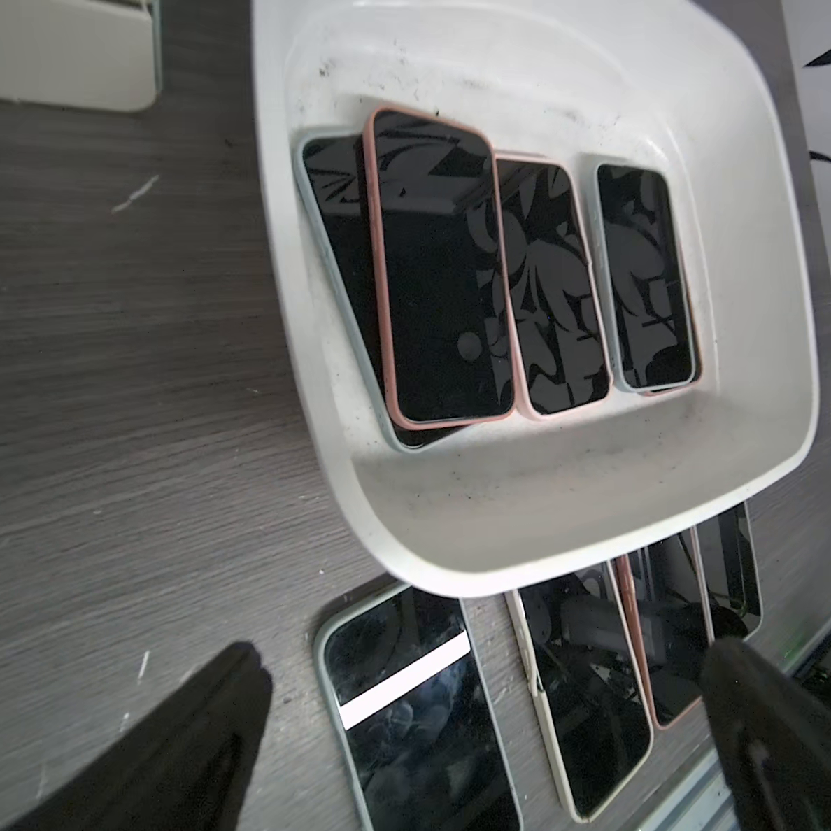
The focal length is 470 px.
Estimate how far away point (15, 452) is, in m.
0.162
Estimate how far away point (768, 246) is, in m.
0.339
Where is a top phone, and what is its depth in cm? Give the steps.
Location: (443, 301)
Opposite edges: (426, 116), (454, 425)
Apparent span = sqrt((454 - 426)^2 + (425 - 116)^2) = 310 px
Actual span ≈ 14.8 cm
Distance from the camera = focal length * actual span / apparent span = 470 * 14.8 / 310 = 22.4 cm
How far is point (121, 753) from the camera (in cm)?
6.2
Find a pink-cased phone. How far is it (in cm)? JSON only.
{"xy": [368, 132], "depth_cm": 22.2}
